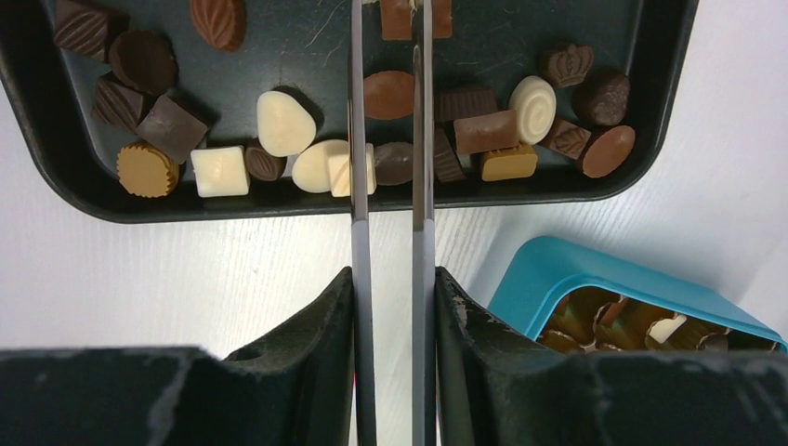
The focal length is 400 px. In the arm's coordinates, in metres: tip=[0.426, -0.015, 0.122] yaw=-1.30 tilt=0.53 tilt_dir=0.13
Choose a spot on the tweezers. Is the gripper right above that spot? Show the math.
Tweezers: at (368, 411)
Spot straight below the gripper: (384, 204)
Error right in the image: about -0.011 m
Error up in the image: about -0.020 m
Image right, in the arm's axes = (cos(yaw), sin(yaw)) = (cos(-1.30), sin(-1.30)) = (0.267, -0.964)
Image up, in the arm's axes = (-sin(yaw), cos(yaw)) = (0.964, 0.267)
Move = error right * image right + error up * image up = -0.011 * (0.267, -0.964) + (-0.020) * (0.964, 0.267) = (-0.022, 0.005) m
Goal = tip + move = (0.426, -0.015) + (-0.022, 0.005) = (0.404, -0.010) m
Distance to move = sqrt((-0.022)^2 + 0.005^2) = 0.023 m
Lined up (within 0.02 m)? 0.023 >= 0.02, so no
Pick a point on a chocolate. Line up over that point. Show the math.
Chocolate: at (600, 98)
Spot straight below the gripper: (384, 204)
Error right in the image: about 0.124 m
Error up in the image: about 0.057 m
Image right, in the arm's axes = (cos(yaw), sin(yaw)) = (cos(-1.30), sin(-1.30)) = (0.267, -0.964)
Image up, in the arm's axes = (-sin(yaw), cos(yaw)) = (0.964, 0.267)
Move = error right * image right + error up * image up = 0.124 * (0.267, -0.964) + 0.057 * (0.964, 0.267) = (0.088, -0.104) m
Goal = tip + move = (0.426, -0.015) + (0.088, -0.104) = (0.514, -0.119) m
Distance to move = sqrt(0.088^2 + (-0.104)^2) = 0.136 m
Lined up before the move (within 0.02 m)? 0.136 >= 0.02, so no
